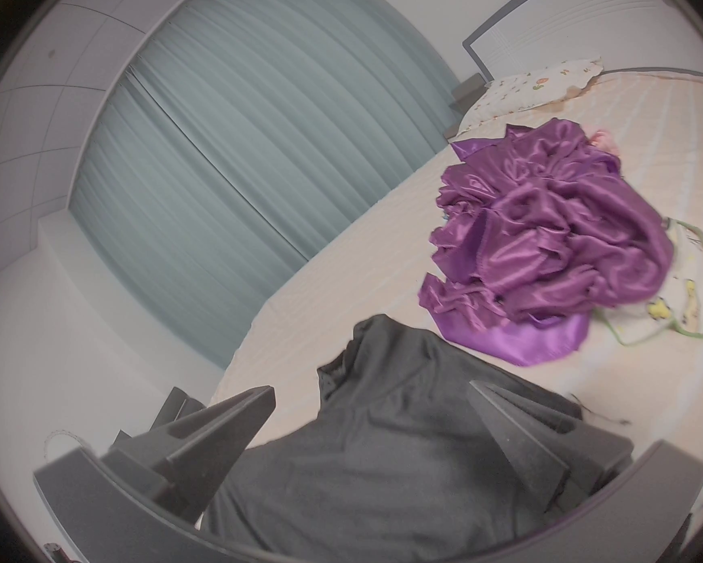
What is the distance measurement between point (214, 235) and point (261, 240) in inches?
15.34

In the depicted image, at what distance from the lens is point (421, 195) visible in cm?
62.5

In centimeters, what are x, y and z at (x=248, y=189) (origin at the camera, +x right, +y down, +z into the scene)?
(-71.7, -63.5, 130.7)

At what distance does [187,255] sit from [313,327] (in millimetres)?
1627

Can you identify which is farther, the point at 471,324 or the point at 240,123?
the point at 240,123

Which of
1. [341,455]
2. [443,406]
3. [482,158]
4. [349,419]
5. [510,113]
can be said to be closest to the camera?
[443,406]

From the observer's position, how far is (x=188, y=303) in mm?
1634

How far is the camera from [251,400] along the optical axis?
0.074 metres

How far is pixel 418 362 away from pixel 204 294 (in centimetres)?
196.3

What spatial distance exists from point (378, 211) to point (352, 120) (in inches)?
31.40

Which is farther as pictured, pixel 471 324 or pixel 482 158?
pixel 482 158

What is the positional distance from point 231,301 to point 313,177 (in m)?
1.216

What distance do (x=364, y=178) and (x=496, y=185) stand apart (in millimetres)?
1267

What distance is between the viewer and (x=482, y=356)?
16.2 centimetres

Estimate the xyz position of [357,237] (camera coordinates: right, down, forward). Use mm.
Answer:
(22, -170, 803)

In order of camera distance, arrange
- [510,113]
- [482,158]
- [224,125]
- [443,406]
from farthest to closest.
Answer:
[224,125] → [510,113] → [482,158] → [443,406]

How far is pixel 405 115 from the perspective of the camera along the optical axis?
1165 mm

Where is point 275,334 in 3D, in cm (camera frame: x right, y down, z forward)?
(-24.9, 17.1, 65.7)

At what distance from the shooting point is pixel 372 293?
395 mm

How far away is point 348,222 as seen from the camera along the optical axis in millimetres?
1442

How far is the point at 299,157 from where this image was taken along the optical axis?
4.101 ft

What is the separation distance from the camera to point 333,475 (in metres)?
0.161

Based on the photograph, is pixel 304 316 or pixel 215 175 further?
pixel 215 175
